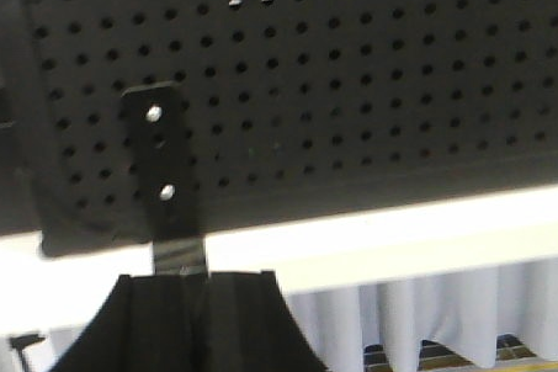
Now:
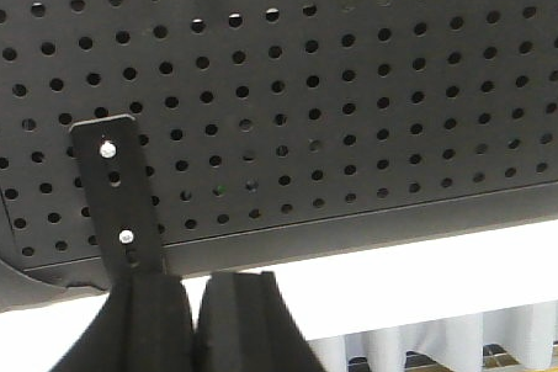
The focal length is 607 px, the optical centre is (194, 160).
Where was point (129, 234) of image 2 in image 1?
[170, 191]
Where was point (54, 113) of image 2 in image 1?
[109, 81]
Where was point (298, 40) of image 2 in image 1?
[322, 18]
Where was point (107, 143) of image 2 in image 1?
[153, 108]
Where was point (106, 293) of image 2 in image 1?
[148, 243]
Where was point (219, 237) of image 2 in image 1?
[248, 195]
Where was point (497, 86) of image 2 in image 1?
[497, 62]
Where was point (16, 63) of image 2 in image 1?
[79, 36]
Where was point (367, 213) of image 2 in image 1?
[381, 175]
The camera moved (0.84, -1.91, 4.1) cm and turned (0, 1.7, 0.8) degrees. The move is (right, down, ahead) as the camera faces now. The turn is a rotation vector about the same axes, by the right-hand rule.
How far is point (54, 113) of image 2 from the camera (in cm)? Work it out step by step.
In image 1: (109, 81)
Lens distortion: small
Corrected for the turn = (109, 81) rotated by (0, -1.7, -0.8) degrees = (89, 82)
Shift in x = 89 − 54 = 35 px
Pixels from centre = 89 − 194 = -105 px
Depth = (focal length × move right − pixels from centre × move ahead) ÷ shift = (607 × 0.84 − (-105) × 4.1) ÷ 35 = (509.88 − (-430.5)) ÷ 35 = 940.38 ÷ 35 = 26.9 cm
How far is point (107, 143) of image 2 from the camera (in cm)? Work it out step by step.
In image 1: (153, 108)
Lens distortion: small
Corrected for the turn = (153, 108) rotated by (0, -1.7, -0.8) degrees = (134, 109)
Shift in y = 109 − 143 = -34 px
Pixels from centre = 109 − 160 = -51 px
Depth = (focal length × move down − pixels from centre × move ahead) ÷ shift = (607 × (-1.91) − (-51) × 4.1) ÷ (-34) = (-1159.37 − (-209.1)) ÷ (-34) = -950.27 ÷ (-34) = 27.9 cm
